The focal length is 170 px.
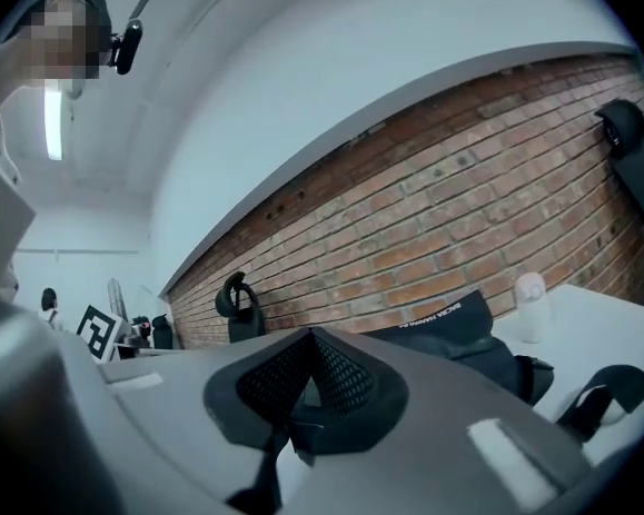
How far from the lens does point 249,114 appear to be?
21.71 inches

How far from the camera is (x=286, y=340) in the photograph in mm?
90

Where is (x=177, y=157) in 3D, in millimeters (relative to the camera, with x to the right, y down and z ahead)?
(-1162, -793, 941)

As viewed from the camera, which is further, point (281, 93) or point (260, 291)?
point (260, 291)

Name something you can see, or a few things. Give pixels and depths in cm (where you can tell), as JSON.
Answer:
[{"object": "bag", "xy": [459, 332], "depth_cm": 14.5}, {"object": "strap", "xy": [597, 398]}]

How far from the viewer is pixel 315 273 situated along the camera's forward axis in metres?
0.611

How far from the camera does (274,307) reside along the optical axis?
724mm

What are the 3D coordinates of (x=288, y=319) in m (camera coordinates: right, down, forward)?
(-0.139, 0.266, 0.685)

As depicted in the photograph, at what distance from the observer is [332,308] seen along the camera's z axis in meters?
0.582

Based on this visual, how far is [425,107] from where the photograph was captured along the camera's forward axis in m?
0.378

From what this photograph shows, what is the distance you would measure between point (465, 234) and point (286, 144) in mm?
599

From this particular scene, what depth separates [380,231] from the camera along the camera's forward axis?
49.1cm

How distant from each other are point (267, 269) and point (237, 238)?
286 millimetres

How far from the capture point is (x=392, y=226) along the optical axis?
47.3 centimetres

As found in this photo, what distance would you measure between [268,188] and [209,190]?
0.390 m

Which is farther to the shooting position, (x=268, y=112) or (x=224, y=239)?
(x=224, y=239)

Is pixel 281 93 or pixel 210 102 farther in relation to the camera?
pixel 210 102

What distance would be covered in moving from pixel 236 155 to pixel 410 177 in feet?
2.254
